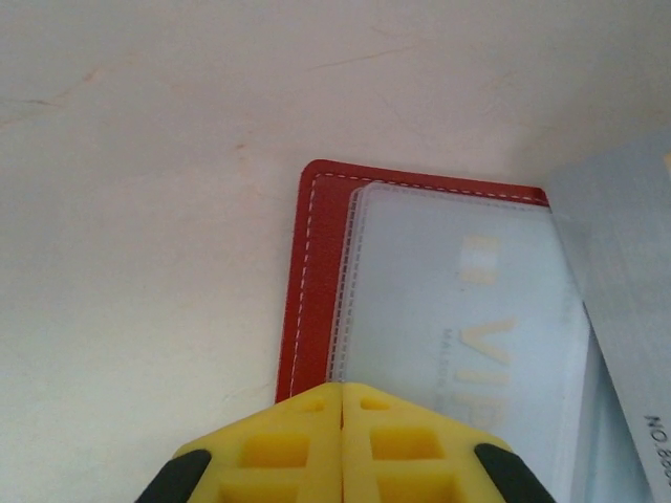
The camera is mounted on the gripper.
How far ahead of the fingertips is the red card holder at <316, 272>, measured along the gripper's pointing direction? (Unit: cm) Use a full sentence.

The approach depth from the fingertips to the red card holder at <316, 272> is about 1.6 centimetres.

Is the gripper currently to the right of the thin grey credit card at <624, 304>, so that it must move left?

No

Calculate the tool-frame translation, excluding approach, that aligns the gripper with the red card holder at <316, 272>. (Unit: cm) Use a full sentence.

It's 0.6 centimetres to the left and 2.5 centimetres up in the gripper's frame.

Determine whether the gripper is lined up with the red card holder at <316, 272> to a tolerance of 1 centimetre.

No

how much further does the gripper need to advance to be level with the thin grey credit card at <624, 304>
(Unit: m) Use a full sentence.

Looking down the gripper's axis, the fingertips are behind the thin grey credit card at <624, 304> by 0.005 metres.

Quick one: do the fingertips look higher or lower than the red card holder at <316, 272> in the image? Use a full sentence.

In the image, the fingertips appear lower than the red card holder at <316, 272>.

